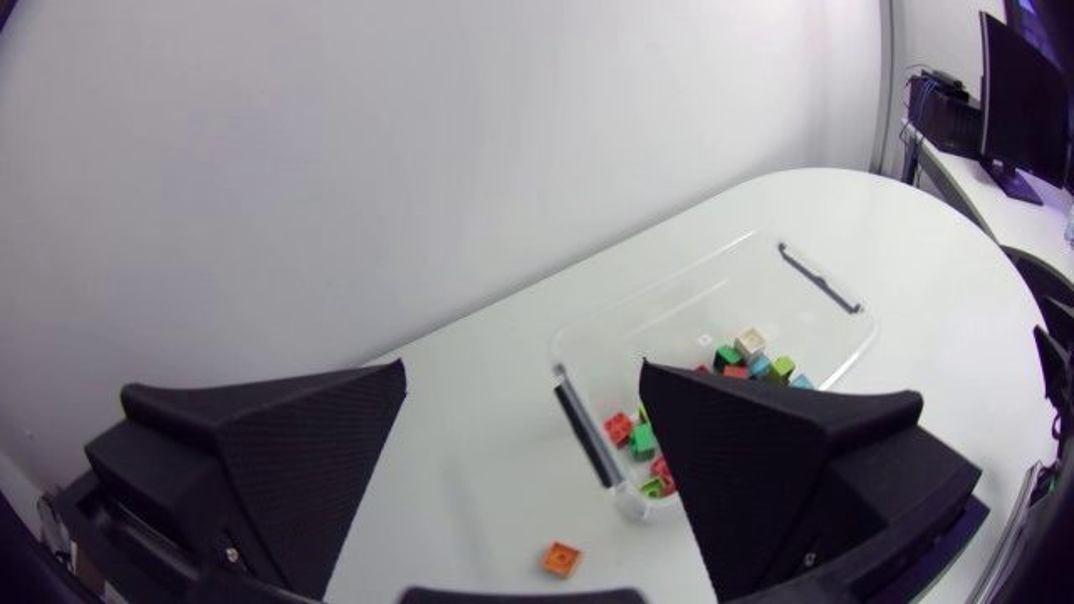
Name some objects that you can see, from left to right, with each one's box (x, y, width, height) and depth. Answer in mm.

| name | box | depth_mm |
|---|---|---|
| orange cube | [542, 542, 40, 35] | 303 |
| clear plastic container | [550, 232, 328, 290] | 388 |
| red cube | [604, 413, 29, 33] | 397 |
| green cube | [629, 423, 27, 38] | 369 |
| green cube | [713, 346, 30, 28] | 412 |
| beige cube | [733, 329, 32, 37] | 396 |
| green cube | [764, 356, 31, 28] | 347 |

